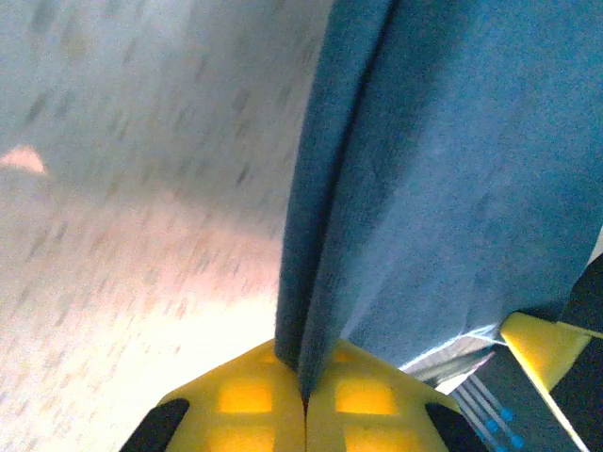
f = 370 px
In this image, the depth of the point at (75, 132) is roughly 2.8 inches.
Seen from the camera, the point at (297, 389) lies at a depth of 2.6 inches.
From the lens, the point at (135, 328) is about 4.8 inches away.
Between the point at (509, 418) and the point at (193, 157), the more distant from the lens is the point at (509, 418).
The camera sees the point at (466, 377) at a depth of 27.4 inches.
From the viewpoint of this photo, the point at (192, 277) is 4.7 inches away.
